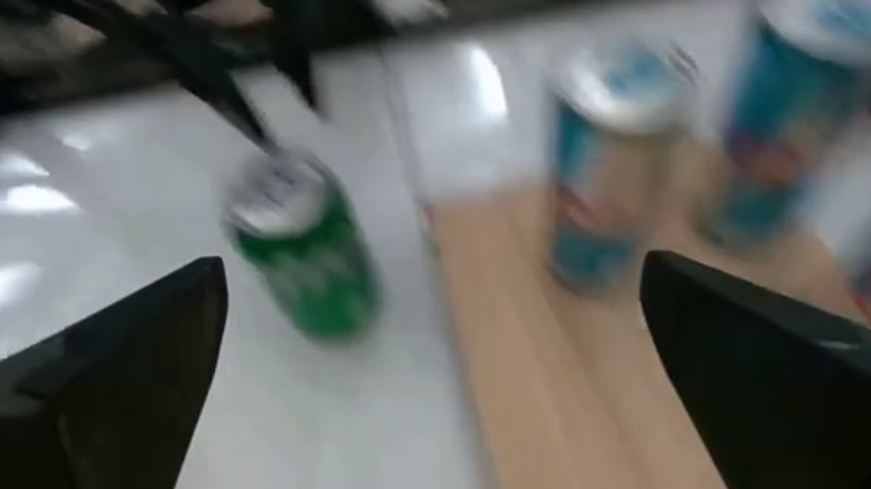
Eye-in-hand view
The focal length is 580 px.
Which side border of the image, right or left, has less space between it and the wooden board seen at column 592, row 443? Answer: right
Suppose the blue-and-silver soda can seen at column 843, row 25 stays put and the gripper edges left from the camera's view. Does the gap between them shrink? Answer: no
